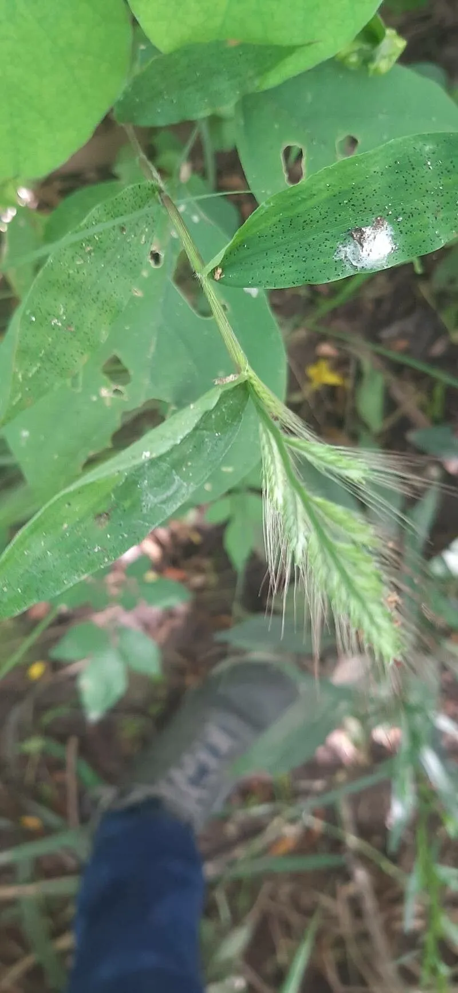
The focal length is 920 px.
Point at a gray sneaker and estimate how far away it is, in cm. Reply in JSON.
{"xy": [212, 738], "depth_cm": 93.4}
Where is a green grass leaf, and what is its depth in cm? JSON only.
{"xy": [282, 865], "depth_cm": 89.3}
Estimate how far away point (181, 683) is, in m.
0.942
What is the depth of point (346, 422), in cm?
88.8
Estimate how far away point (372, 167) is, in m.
0.424
